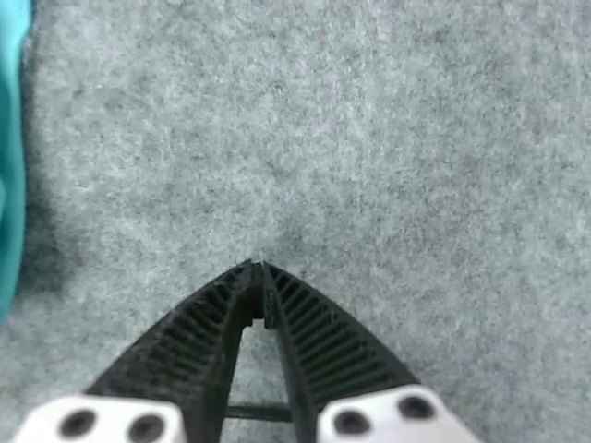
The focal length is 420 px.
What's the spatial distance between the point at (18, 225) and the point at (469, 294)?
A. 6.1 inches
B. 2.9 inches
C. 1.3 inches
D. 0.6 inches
A.

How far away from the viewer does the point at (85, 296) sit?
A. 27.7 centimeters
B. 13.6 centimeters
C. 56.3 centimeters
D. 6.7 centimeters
B.

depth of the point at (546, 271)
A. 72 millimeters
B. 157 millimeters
B.

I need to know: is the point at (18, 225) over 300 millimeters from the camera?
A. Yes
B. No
B.

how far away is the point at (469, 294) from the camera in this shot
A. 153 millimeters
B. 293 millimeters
A.

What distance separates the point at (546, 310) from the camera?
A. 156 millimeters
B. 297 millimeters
A.

